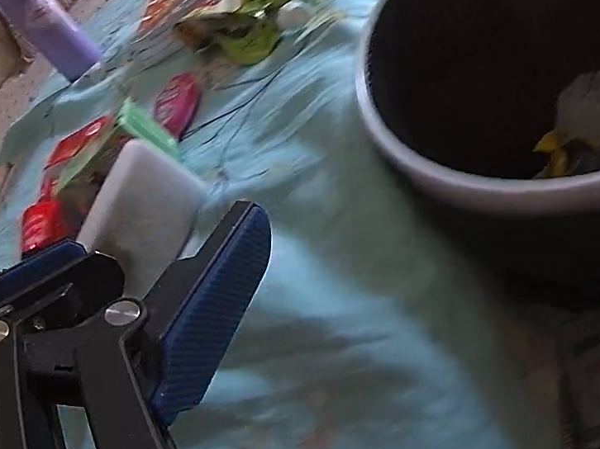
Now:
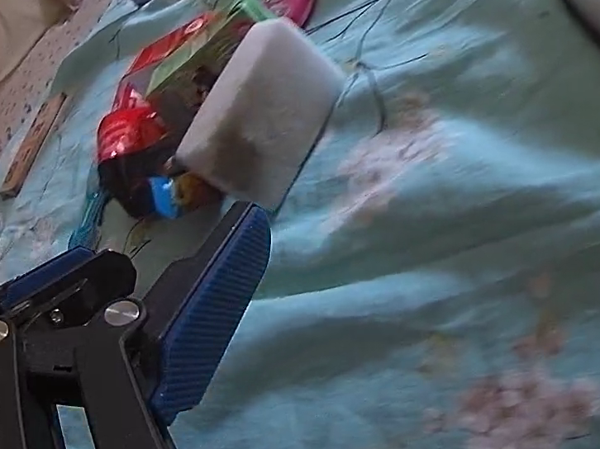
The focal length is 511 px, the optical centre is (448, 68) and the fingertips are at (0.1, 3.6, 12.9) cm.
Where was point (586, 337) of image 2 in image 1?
[346, 446]
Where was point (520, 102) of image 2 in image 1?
[324, 229]
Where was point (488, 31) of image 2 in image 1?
[313, 153]
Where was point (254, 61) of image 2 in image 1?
[122, 181]
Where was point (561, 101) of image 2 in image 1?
[352, 233]
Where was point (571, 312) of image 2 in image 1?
[338, 423]
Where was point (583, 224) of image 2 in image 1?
[345, 354]
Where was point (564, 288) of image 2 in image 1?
[333, 403]
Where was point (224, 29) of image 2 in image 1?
[110, 139]
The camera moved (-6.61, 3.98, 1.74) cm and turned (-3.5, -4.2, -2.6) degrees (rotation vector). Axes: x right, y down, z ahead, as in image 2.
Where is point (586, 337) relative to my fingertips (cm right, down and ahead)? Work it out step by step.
In image 1: (346, 446)
Lens distortion: too large to triangulate
Depth ~ 12.1 cm
Right of the camera ~ 3.7 cm
Down from the camera ~ 7.3 cm
From the fingertips = (right, down, depth) - fingertips = (3.7, 7.3, 12.1) - (0.1, 3.6, 12.9) = (3.6, 3.7, -0.8) cm
If I closed now, would that point be between the fingertips? no
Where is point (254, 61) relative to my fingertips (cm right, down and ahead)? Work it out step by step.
In image 1: (122, 181)
Lens distortion: too large to triangulate
Depth ~ 21.2 cm
Right of the camera ~ -8.5 cm
Down from the camera ~ -0.3 cm
From the fingertips = (right, down, depth) - fingertips = (-8.5, -0.3, 21.2) - (0.1, 3.6, 12.9) = (-8.6, -3.9, 8.3) cm
If I closed now, would that point be between the fingertips? no
